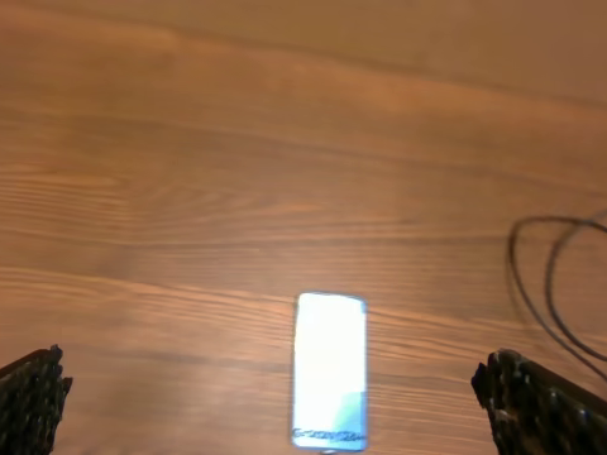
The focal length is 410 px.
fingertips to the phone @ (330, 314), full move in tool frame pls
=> 7.9cm right, 21.9cm down, 30.5cm forward
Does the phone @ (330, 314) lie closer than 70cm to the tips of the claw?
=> Yes
